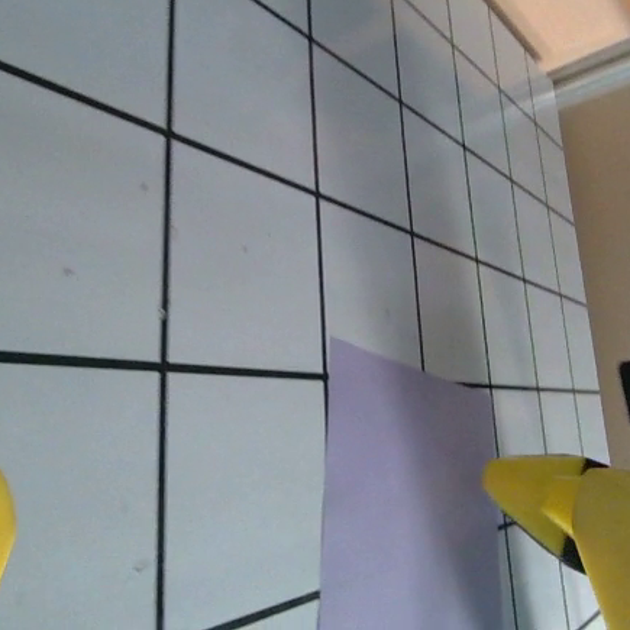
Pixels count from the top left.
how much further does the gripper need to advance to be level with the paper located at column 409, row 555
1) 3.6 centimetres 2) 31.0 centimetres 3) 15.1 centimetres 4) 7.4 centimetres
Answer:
3
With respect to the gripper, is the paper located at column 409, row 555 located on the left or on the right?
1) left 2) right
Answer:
2
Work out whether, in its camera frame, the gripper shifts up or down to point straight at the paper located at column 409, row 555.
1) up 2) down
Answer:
2
